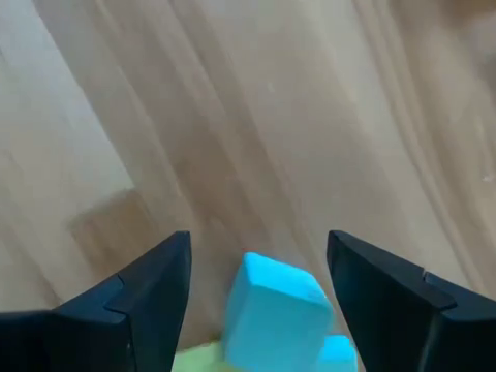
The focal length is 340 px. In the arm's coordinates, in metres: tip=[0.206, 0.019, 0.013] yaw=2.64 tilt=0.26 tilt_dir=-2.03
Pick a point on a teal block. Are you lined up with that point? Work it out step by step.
Teal block: at (279, 314)
Going straight down, the gripper lands at: (259, 228)
Error right in the picture ~ 0.004 m
Error up in the picture ~ -0.020 m
Picture right, in the arm's axes = (cos(yaw), sin(yaw)) = (cos(2.64), sin(2.64)) = (-0.877, 0.481)
Picture up, in the arm's axes = (-sin(yaw), cos(yaw)) = (-0.481, -0.877)
Move = error right * picture right + error up * picture up = 0.004 * (-0.877, 0.481) + (-0.020) * (-0.481, -0.877) = (0.006, 0.019) m
New position = tip + move = (0.206, 0.019) + (0.006, 0.019) = (0.212, 0.038) m
Distance to move = sqrt(0.006**2 + 0.019**2) = 0.01992 m
Lined up (within 0.02 m)? 0.01992 < 0.02, so yes
